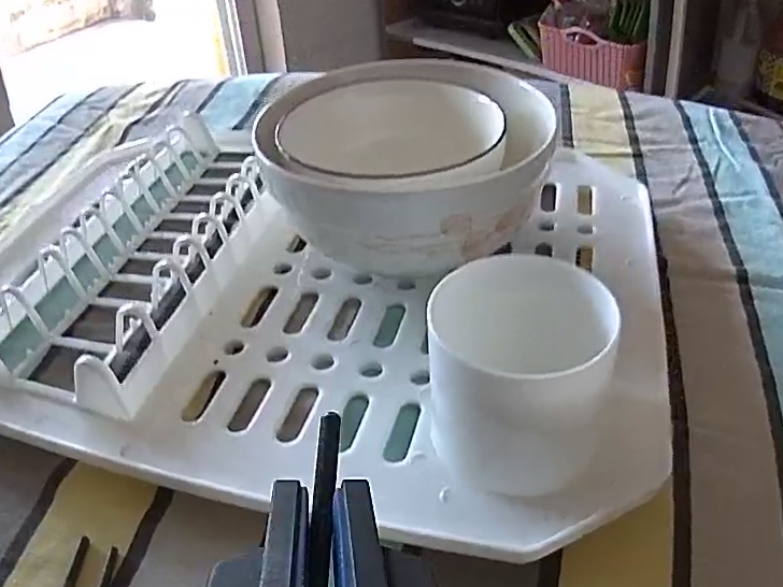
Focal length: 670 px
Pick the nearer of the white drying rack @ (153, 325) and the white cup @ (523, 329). the white cup
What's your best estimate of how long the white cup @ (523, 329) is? about 0.090 m
